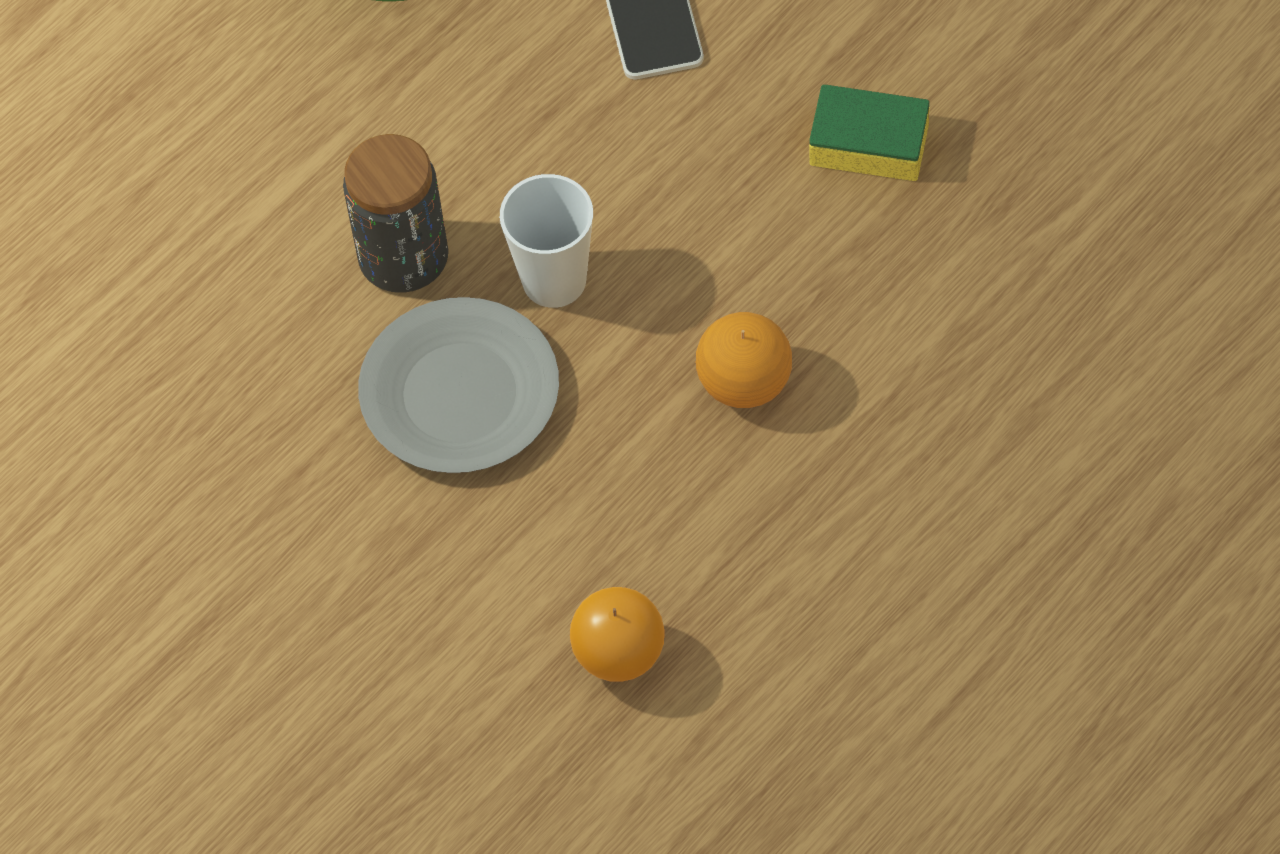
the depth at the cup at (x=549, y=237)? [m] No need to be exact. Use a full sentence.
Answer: The camera sees the cup at (x=549, y=237) at a depth of 3.2 metres.
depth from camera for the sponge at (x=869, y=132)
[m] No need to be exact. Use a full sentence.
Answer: Measured from the camera, the sponge at (x=869, y=132) is 3.2 metres away.
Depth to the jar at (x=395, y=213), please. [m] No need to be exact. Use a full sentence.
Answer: The jar at (x=395, y=213) appears at a camera distance of 3.1 metres.
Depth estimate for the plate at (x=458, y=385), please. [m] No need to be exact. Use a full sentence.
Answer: By my estimate, the plate at (x=458, y=385) is 3.2 metres from the camera.
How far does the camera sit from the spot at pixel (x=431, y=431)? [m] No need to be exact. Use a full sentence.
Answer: From where the picture was taken, the spot at pixel (x=431, y=431) is about 3.1 metres away.
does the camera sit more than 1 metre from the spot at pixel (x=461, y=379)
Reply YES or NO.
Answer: YES
